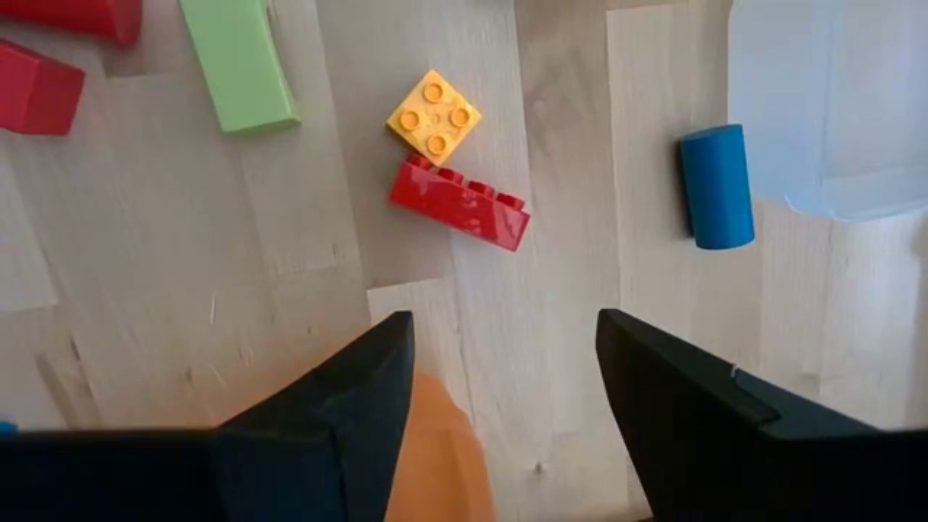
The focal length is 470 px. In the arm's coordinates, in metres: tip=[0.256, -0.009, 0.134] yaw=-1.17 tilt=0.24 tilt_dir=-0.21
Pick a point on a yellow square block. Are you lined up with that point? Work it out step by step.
Yellow square block: at (434, 118)
Spot straight below the gripper: (446, 253)
Offset right in the picture ≈ -0.008 m
Offset up in the picture ≈ 0.065 m
Picture right, in the arm's axes = (cos(yaw), sin(yaw)) = (cos(-1.17), sin(-1.17)) = (0.390, -0.921)
Picture up, in the arm's axes = (-sin(yaw), cos(yaw)) = (0.921, 0.390)
Move = offset right × picture right + offset up × picture up = -0.008 × (0.390, -0.921) + 0.065 × (0.921, 0.390) = (0.057, 0.033) m
Goal = tip + move = (0.256, -0.009) + (0.057, 0.033) = (0.313, 0.024) m
Length of the move = √(0.057² + 0.033²) = 0.066 m
Lined up (within 0.02 m)? 0.066 ≥ 0.02, so no
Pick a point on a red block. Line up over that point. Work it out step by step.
Red block: at (457, 203)
Spot straight below the gripper: (446, 253)
Offset right in the picture ≈ 0.001 m
Offset up in the picture ≈ 0.027 m
Picture right, in the arm's axes = (cos(yaw), sin(yaw)) = (cos(-1.17), sin(-1.17)) = (0.390, -0.921)
Picture up, in the arm's axes = (-sin(yaw), cos(yaw)) = (0.921, 0.390)
Move = offset right × picture right + offset up × picture up = 0.001 × (0.390, -0.921) + 0.027 × (0.921, 0.390) = (0.025, 0.010) m
Goal = tip + move = (0.256, -0.009) + (0.025, 0.010) = (0.281, 0.001) m
Length of the move = √(0.025² + 0.010²) = 0.027 m
Lined up already (within 0.02 m)? 0.027 ≥ 0.02, so no
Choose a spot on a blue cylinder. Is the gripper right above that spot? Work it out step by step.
Blue cylinder: at (719, 184)
Spot straight below the gripper: (446, 253)
Offset right in the picture ≈ 0.139 m
Offset up in the picture ≈ 0.036 m
Picture right, in the arm's axes = (cos(yaw), sin(yaw)) = (cos(-1.17), sin(-1.17)) = (0.390, -0.921)
Picture up, in the arm's axes = (-sin(yaw), cos(yaw)) = (0.921, 0.390)
Move = offset right × picture right + offset up × picture up = 0.139 × (0.390, -0.921) + 0.036 × (0.921, 0.390) = (0.087, -0.114) m
Goal = tip + move = (0.256, -0.009) + (0.087, -0.114) = (0.343, -0.123) m
Length of the move = √(0.087² + (-0.114)²) = 0.143 m
Lined up (within 0.02 m)? 0.143 ≥ 0.02, so no
